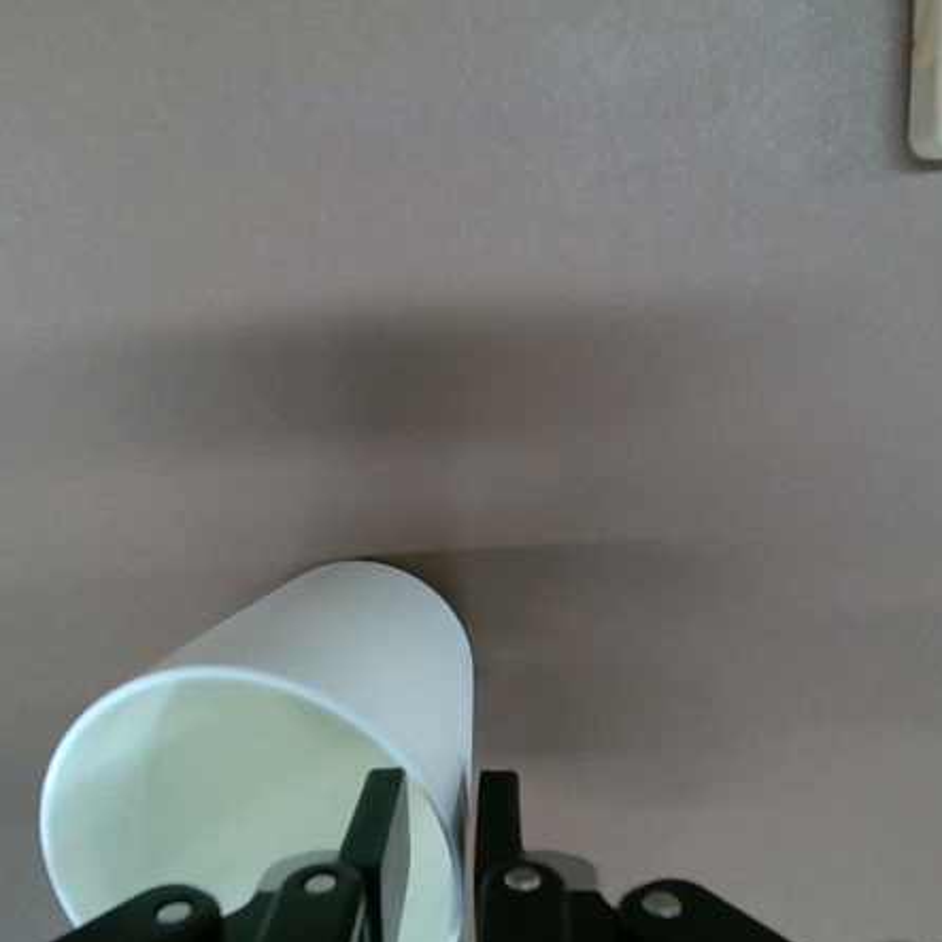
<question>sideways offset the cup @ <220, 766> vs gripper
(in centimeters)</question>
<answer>5.2 centimeters left, roughly.</answer>
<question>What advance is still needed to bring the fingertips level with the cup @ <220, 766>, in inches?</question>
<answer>1.0 inches forward.</answer>
